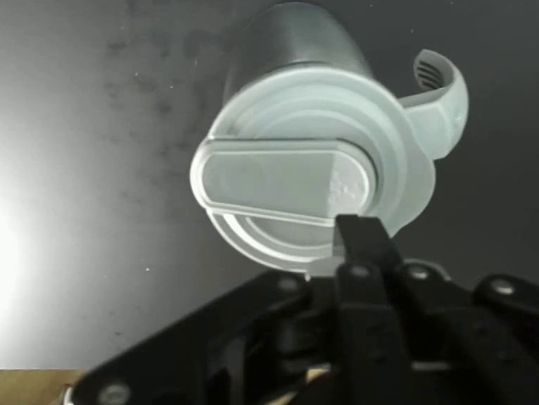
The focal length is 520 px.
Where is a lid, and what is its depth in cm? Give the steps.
Pixel: (309, 154)
Endpoints: (211, 219), (403, 113)
Size in the image = √((403 - 211)² + (219 - 113)²) = 219 px
Real size ≈ 8.5 cm
Depth = focal length × real size / size in the image = 520 × 8.5 / 219 = 20.2 cm
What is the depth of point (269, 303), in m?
0.112
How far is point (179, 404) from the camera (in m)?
0.087
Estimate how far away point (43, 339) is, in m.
0.545
